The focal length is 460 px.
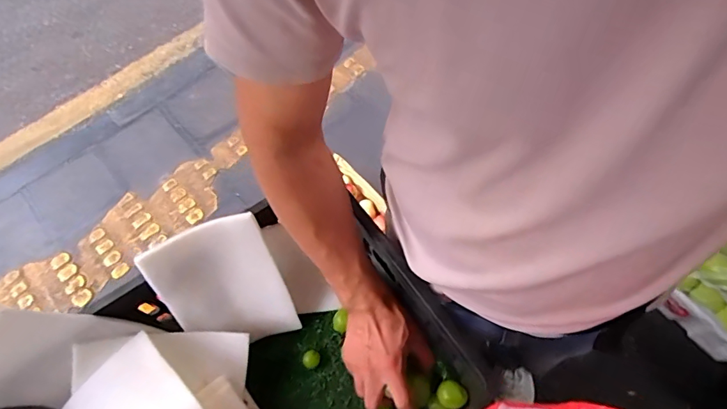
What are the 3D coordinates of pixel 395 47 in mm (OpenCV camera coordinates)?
(18, -88, 258)

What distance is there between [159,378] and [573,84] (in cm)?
52.9

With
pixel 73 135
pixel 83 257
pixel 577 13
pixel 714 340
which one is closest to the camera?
pixel 577 13

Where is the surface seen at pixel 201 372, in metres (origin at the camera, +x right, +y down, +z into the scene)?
(-0.200, 0.207, 0.569)

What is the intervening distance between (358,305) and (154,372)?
25.1 centimetres

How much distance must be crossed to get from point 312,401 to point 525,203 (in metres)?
0.416

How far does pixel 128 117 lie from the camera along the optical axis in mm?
1876

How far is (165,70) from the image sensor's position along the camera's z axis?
2.091m

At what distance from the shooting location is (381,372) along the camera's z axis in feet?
1.718

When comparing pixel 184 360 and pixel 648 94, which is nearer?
pixel 648 94

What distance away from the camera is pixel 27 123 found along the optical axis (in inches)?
80.78

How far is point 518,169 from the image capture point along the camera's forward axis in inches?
11.64

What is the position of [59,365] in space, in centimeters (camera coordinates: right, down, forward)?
(-35.4, 18.8, 53.6)

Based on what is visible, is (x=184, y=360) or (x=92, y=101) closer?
(x=184, y=360)

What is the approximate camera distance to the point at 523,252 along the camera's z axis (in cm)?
34.9

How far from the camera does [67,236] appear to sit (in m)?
1.662

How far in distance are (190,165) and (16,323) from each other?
1.303m

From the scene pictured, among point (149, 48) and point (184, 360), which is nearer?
point (184, 360)

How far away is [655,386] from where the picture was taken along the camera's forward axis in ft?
4.380

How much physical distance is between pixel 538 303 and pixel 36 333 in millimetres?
509

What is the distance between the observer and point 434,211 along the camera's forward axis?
1.298ft

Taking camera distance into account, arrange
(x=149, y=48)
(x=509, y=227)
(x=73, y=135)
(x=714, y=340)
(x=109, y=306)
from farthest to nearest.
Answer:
1. (x=149, y=48)
2. (x=73, y=135)
3. (x=714, y=340)
4. (x=109, y=306)
5. (x=509, y=227)

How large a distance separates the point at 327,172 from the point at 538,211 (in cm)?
23.4
